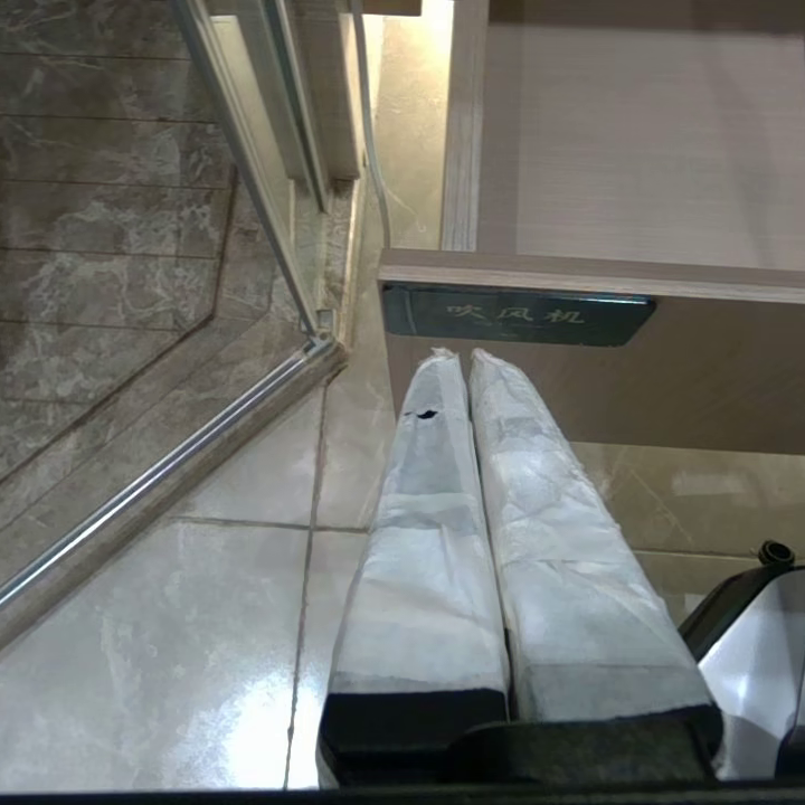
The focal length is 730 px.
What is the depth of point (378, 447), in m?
0.628
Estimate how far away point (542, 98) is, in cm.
45.3
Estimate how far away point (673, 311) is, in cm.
26.0
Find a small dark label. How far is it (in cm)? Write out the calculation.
Pixel: (519, 314)
Edges: (382, 307), (644, 323)
Size in pixels = √((644 − 382)² + (323 − 307)²) = 262 px
True size ≈ 9.7 cm
Depth = focal length × true size ÷ size in pixels = 730 × 9.7 ÷ 262 = 27.0 cm
